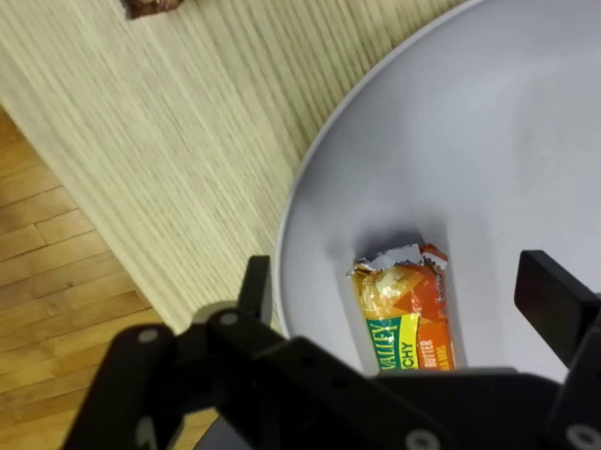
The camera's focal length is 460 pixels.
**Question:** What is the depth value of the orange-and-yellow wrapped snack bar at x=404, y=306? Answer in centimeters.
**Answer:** 19.5 cm.

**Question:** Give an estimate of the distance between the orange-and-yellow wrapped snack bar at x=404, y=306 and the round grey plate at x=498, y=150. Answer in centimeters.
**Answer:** 7.9 cm.

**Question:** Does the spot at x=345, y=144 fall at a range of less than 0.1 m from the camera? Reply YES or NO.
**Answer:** NO.

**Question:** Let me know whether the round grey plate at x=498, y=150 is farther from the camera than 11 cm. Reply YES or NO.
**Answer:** YES.

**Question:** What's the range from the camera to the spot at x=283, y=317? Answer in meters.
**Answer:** 0.223 m.

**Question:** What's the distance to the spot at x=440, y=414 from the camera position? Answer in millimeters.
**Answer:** 86 mm.

